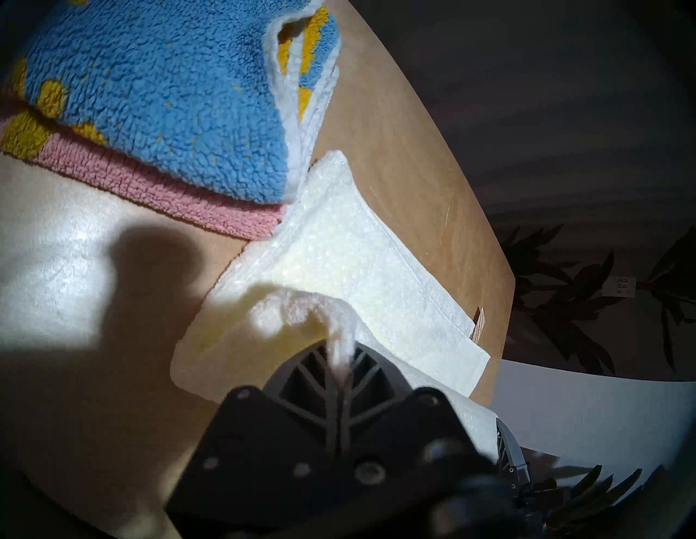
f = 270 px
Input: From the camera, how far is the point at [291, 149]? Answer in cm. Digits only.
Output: 9.3
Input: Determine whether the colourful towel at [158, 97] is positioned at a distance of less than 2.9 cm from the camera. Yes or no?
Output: no
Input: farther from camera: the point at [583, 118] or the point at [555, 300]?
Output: point at [555, 300]
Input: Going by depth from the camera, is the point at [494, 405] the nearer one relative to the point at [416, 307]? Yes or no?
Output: no
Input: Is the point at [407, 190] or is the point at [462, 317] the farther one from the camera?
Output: point at [462, 317]
